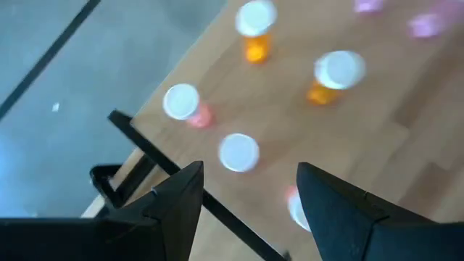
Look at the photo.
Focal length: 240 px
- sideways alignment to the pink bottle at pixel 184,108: Left: 0.046 meters.
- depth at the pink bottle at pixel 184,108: 0.171 meters.
